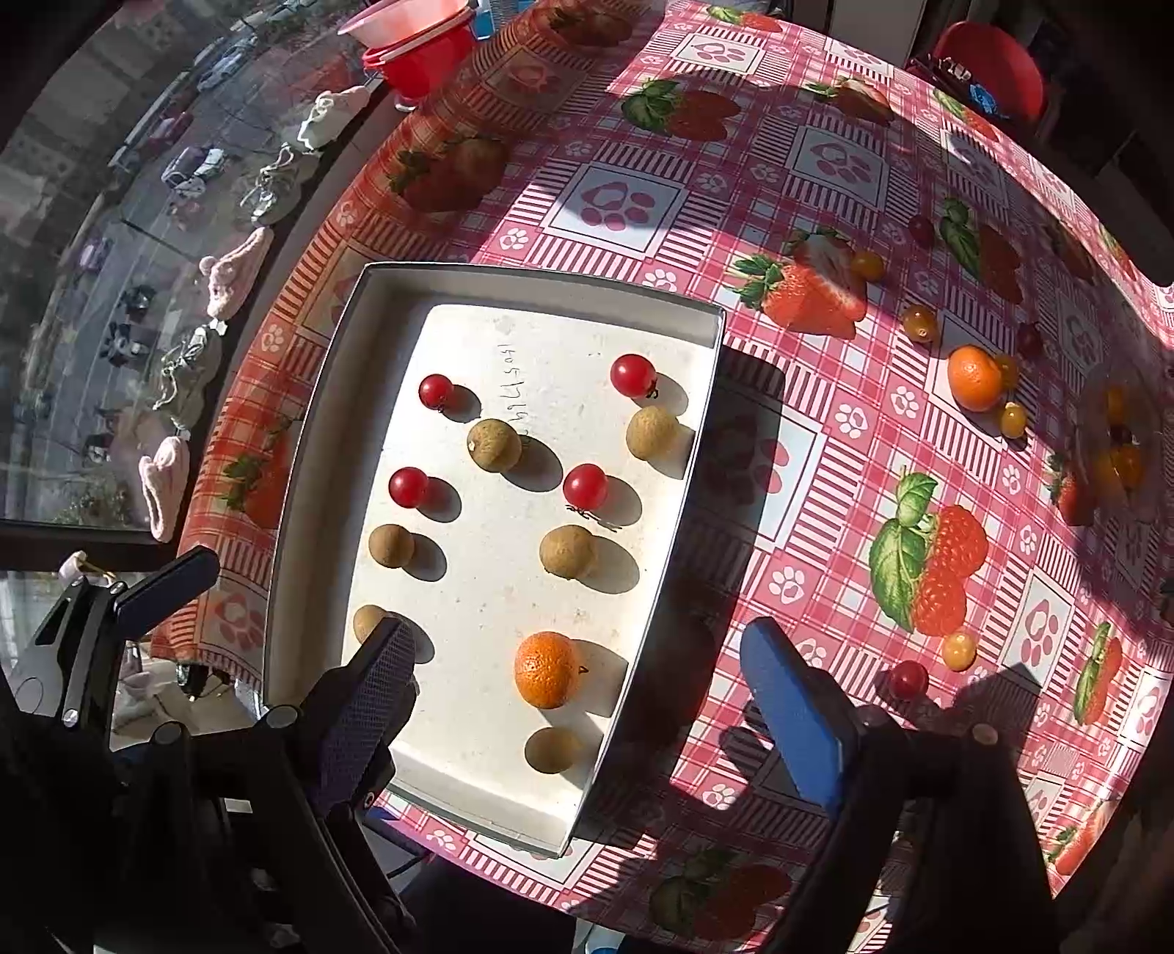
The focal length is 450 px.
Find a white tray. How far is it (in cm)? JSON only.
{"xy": [532, 343], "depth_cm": 23.7}
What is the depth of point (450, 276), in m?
0.22
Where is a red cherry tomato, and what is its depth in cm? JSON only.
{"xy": [633, 376], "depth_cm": 21.0}
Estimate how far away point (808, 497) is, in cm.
21.1
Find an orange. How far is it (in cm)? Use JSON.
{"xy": [548, 667], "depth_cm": 19.1}
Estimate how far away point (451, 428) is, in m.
0.24
